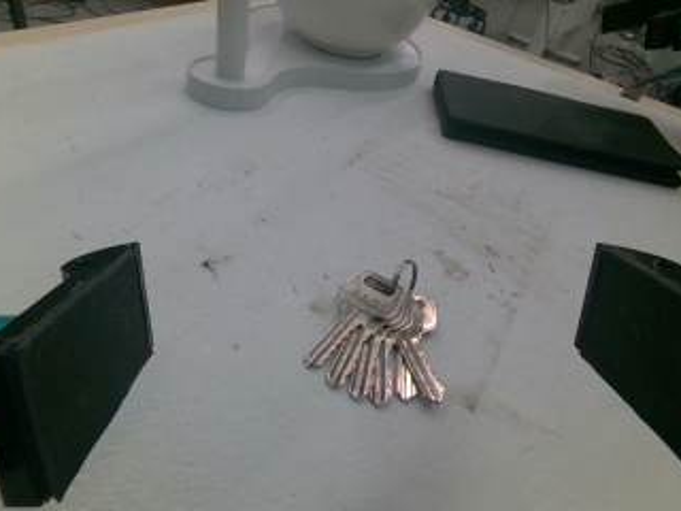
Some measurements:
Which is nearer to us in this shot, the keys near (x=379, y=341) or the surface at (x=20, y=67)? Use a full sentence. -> When the keys near (x=379, y=341) and the surface at (x=20, y=67) are compared by distance to the camera, the closer is the keys near (x=379, y=341).
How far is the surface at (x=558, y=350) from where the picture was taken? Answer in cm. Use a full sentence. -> Looking through the camera, the surface at (x=558, y=350) is about 20.4 centimetres away.
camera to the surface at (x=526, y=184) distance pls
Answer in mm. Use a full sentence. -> Relative to the camera, the surface at (x=526, y=184) sits at a depth of 313 millimetres.
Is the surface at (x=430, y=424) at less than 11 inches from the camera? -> yep
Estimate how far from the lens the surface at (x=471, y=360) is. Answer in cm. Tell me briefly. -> The depth of the surface at (x=471, y=360) is 18.8 centimetres.
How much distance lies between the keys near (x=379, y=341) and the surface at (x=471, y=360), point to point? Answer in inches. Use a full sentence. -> The straight-line distance between the keys near (x=379, y=341) and the surface at (x=471, y=360) is 1.5 inches.
